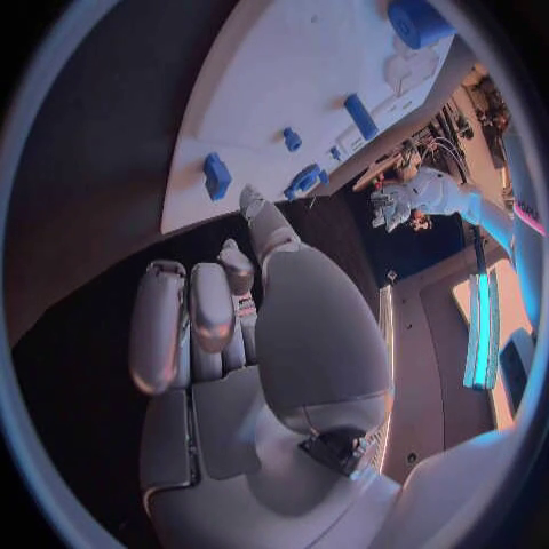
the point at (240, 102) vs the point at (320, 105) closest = The point at (240, 102).
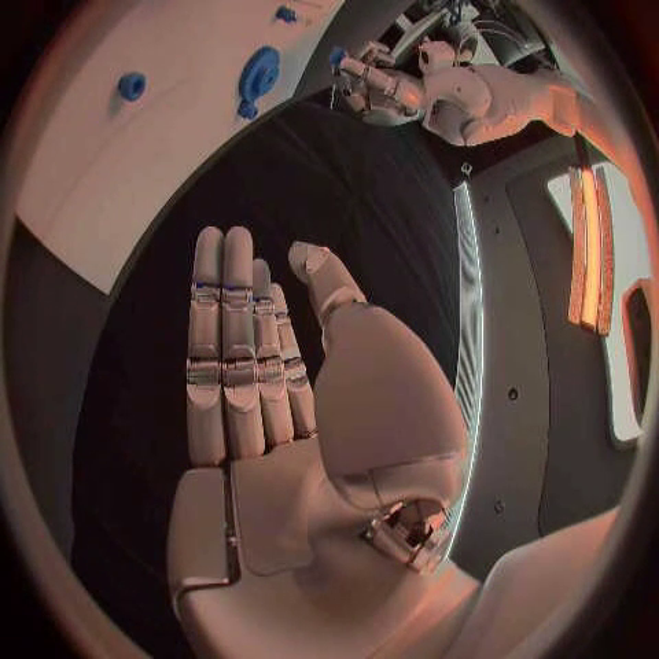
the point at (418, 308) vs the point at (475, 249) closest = The point at (418, 308).
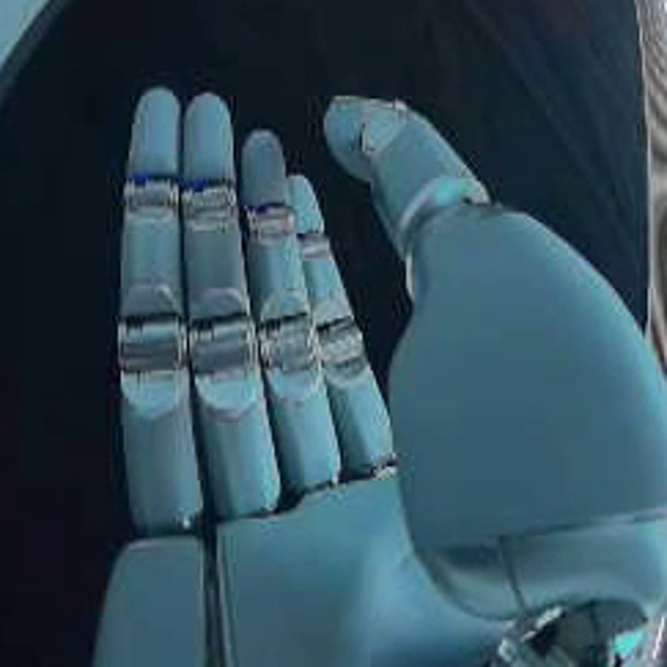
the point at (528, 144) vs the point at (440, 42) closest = The point at (440, 42).
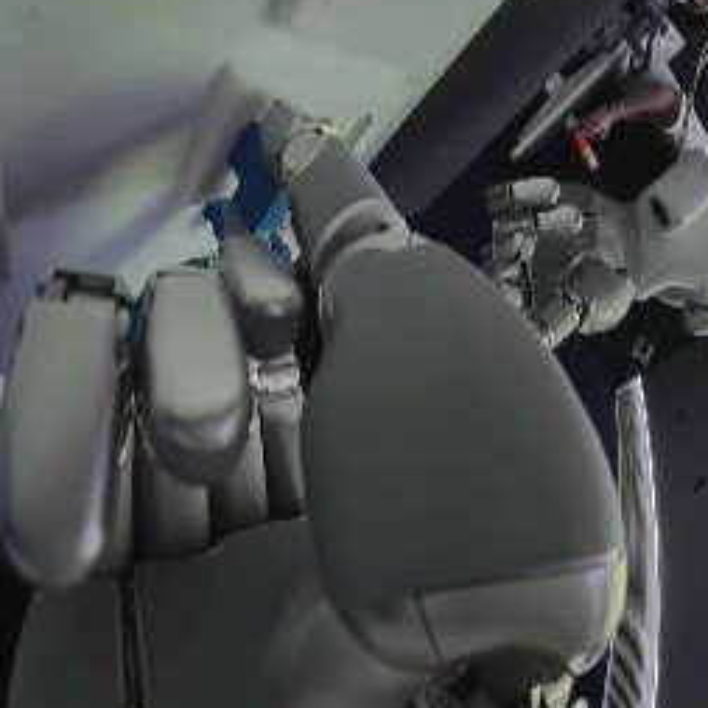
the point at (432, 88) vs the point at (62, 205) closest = The point at (62, 205).
